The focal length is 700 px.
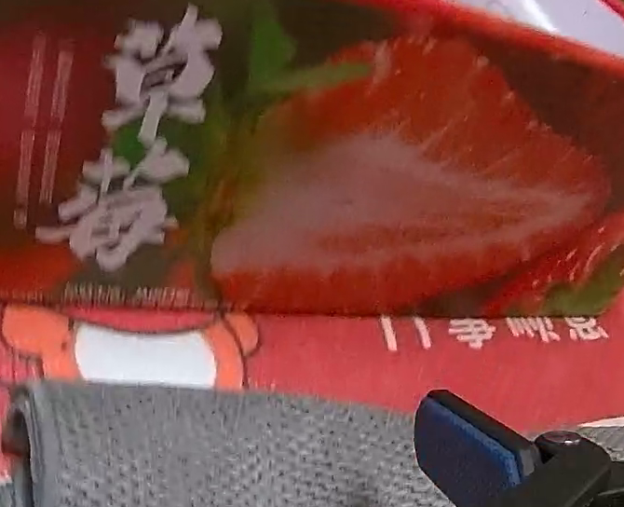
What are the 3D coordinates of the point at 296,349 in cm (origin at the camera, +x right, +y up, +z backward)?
(-0.5, -3.4, -24.9)

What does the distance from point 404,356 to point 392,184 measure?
0.249 feet

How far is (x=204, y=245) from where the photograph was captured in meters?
0.220

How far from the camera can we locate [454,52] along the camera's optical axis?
19.2cm

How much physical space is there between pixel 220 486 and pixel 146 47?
10.9 cm

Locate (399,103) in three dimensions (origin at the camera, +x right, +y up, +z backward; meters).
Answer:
(0.026, 0.043, -0.199)

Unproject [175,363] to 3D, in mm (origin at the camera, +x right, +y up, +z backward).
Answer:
(-44, -37, -225)

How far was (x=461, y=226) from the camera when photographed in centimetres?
24.7

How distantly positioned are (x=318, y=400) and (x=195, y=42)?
0.104 meters

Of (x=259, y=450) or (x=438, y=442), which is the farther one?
(x=259, y=450)

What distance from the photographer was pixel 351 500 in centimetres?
17.7

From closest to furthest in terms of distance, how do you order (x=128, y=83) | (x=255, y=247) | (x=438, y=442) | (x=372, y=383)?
(x=438, y=442) < (x=128, y=83) < (x=255, y=247) < (x=372, y=383)

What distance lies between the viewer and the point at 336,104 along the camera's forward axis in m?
0.193

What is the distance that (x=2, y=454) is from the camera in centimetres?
17.7

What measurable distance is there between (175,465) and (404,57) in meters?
0.123

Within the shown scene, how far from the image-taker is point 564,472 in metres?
0.092

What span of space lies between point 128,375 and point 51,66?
0.334 feet

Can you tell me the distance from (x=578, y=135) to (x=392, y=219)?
0.074m

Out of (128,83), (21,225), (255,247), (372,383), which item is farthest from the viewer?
(372,383)

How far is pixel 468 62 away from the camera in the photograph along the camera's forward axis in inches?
7.70

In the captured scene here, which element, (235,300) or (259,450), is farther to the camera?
(235,300)

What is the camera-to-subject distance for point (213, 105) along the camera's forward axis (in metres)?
0.182
